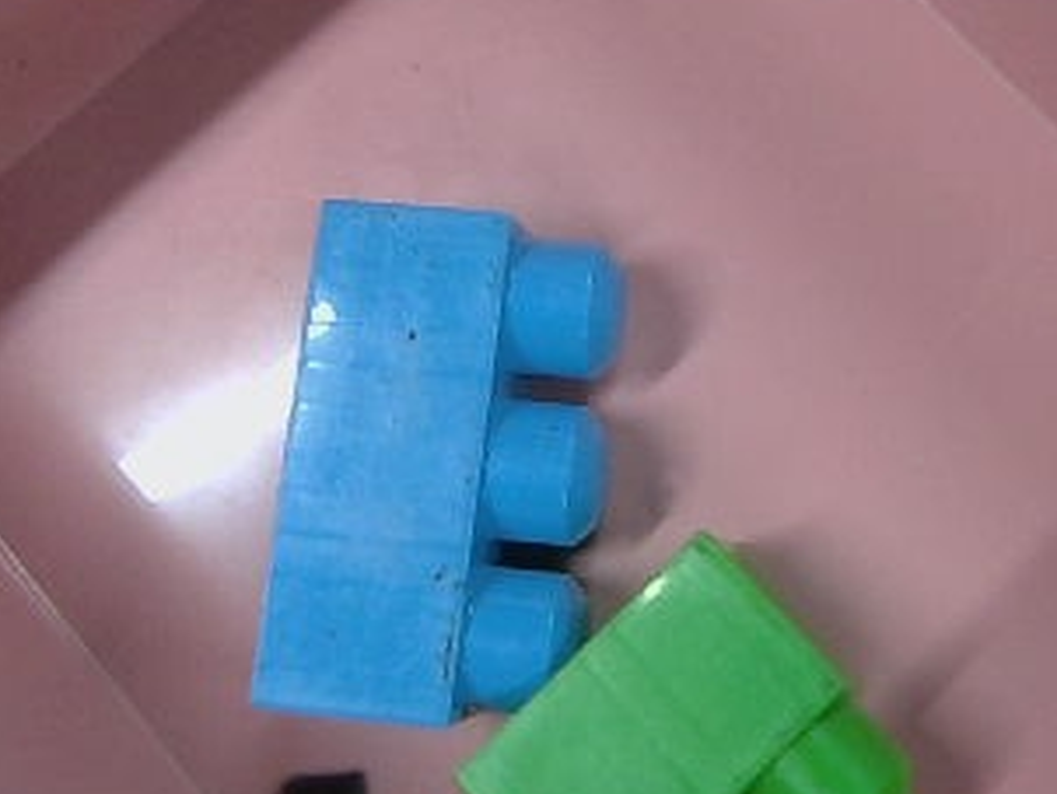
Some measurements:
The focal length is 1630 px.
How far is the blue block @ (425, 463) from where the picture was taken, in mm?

303 mm

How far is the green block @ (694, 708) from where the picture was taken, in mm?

291 mm

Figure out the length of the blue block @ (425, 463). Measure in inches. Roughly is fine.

4 in

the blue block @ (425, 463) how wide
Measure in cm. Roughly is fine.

6 cm

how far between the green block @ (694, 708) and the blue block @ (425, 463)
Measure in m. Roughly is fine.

0.07 m

